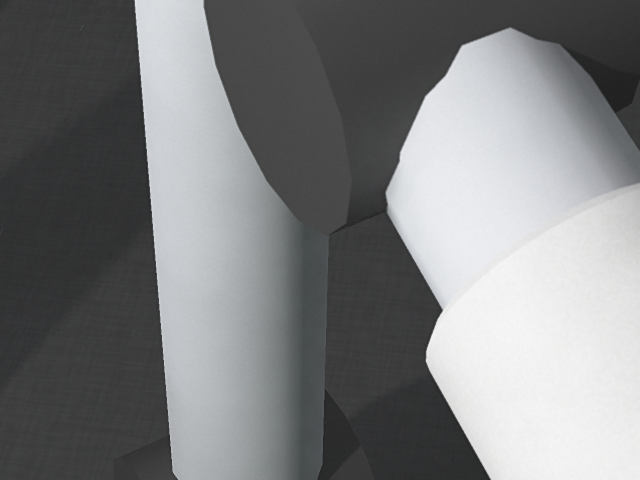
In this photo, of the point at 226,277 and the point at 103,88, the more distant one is the point at 103,88.
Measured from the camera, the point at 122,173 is 40 inches away.
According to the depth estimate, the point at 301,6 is 16 inches from the camera.
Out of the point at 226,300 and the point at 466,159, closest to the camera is the point at 466,159.
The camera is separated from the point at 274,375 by 24 inches.
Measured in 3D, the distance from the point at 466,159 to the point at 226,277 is 7 inches.
